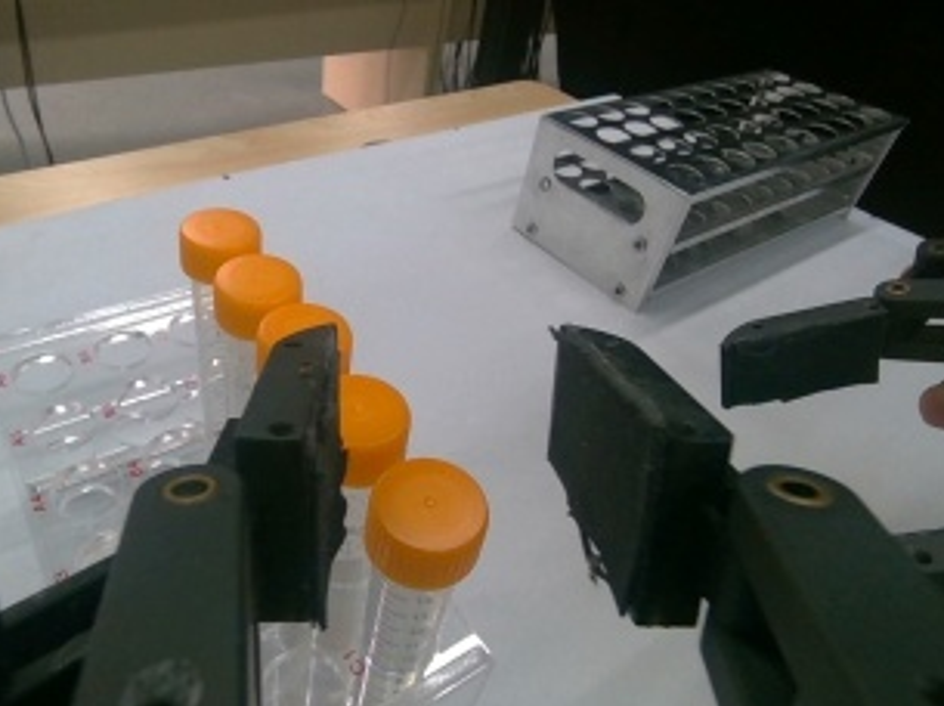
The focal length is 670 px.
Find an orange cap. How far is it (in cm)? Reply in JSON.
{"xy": [428, 512], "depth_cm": 11.3}
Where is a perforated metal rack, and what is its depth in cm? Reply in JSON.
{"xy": [679, 174], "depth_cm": 33.7}
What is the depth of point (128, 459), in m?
0.179
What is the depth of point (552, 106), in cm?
62.3
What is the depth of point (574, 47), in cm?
143.4
